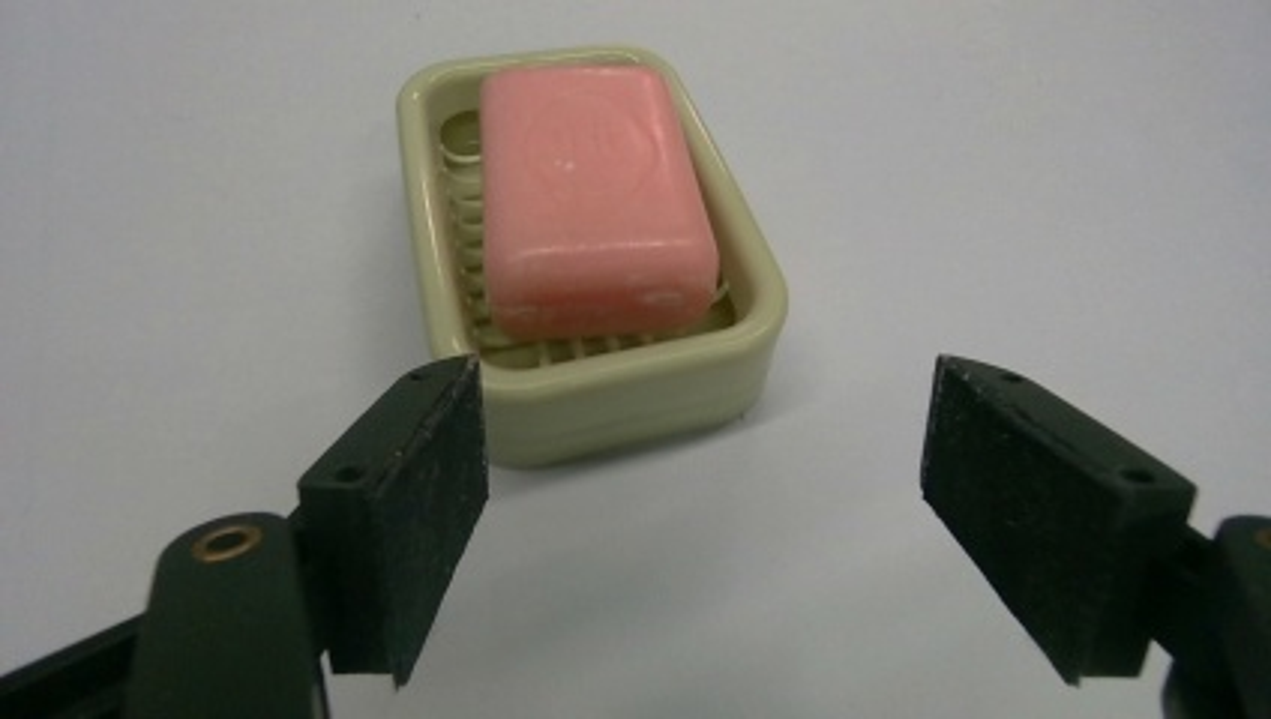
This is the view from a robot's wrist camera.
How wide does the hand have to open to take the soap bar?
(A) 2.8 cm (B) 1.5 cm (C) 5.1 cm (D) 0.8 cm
C
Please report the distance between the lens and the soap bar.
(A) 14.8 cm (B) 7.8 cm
A
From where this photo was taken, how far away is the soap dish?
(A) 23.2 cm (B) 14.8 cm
B
